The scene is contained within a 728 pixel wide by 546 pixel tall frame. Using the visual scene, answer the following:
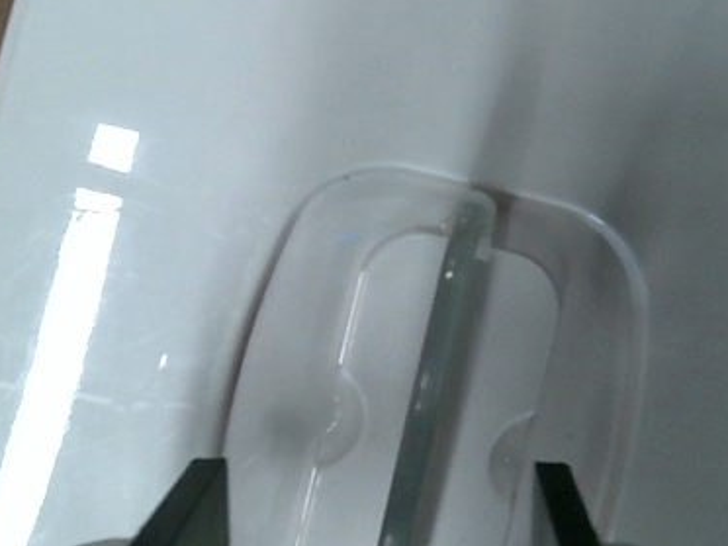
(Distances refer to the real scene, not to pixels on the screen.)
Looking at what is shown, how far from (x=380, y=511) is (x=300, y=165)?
0.310 feet

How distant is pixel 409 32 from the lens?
0.196 meters

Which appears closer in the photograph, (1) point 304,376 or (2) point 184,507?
(2) point 184,507

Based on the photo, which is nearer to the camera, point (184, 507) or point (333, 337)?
point (184, 507)

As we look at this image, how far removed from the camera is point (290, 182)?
0.203m

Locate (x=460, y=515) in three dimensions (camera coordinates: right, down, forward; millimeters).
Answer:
(26, 65, 209)

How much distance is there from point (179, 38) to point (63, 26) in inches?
1.10

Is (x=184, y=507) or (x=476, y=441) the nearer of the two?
(x=184, y=507)

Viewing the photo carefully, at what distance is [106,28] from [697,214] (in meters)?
0.163

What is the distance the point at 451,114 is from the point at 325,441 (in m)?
0.093

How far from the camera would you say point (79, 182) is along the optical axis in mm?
197

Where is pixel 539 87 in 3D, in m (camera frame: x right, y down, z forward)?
(0.047, -0.050, 0.197)

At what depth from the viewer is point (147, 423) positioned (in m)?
0.204

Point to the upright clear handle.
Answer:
[431,398]

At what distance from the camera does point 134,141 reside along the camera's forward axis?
0.199 m

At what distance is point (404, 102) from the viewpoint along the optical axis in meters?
0.198

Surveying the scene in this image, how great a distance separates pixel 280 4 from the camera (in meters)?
0.195

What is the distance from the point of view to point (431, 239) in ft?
0.660
